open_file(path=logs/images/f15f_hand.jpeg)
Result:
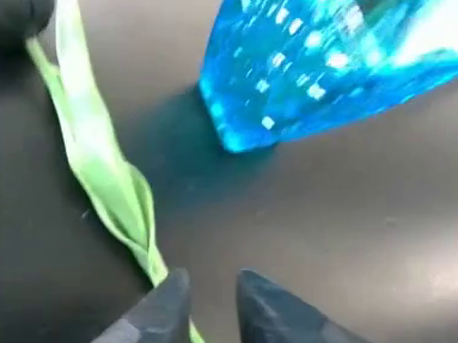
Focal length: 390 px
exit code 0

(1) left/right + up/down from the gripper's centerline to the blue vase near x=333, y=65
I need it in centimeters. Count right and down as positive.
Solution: +3.5, -5.9
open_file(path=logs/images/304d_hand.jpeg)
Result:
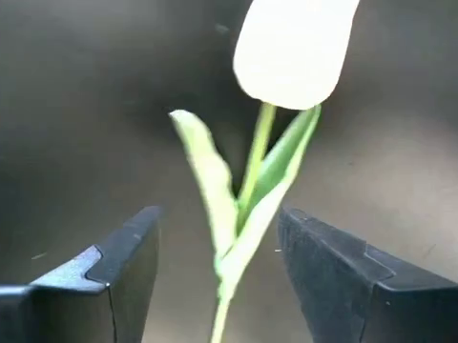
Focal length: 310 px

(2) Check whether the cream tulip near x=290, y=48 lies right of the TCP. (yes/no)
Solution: Yes
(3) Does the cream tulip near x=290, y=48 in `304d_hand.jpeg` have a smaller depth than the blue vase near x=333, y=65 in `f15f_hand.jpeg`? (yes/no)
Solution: Yes
